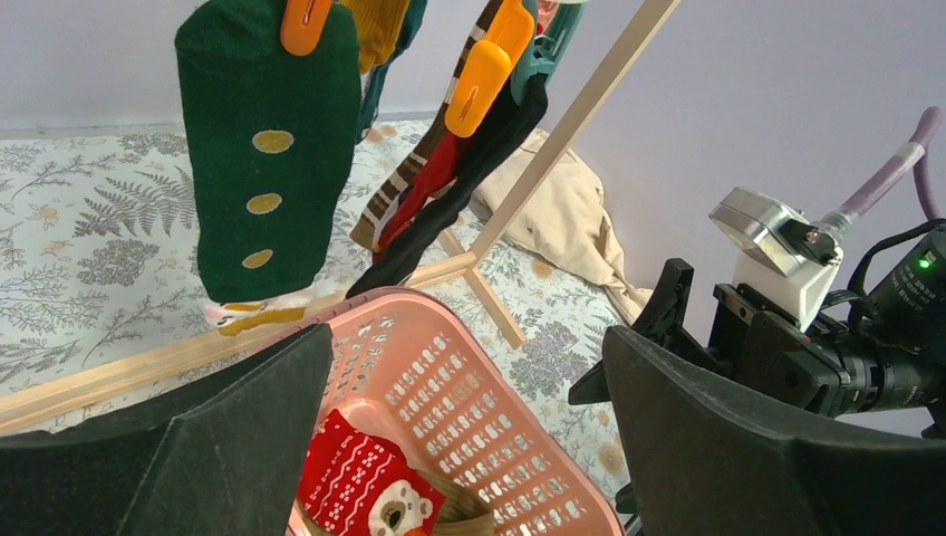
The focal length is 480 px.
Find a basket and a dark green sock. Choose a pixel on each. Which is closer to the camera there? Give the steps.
Basket: pixel (418, 390), depth ≈ 47.2 cm
Dark green sock: pixel (270, 101), depth ≈ 21.4 cm
Compare the depths: 21.4 < 47.2
Closer to the camera: dark green sock
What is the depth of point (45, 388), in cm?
36.2
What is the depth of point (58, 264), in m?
0.458
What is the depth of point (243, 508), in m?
0.093
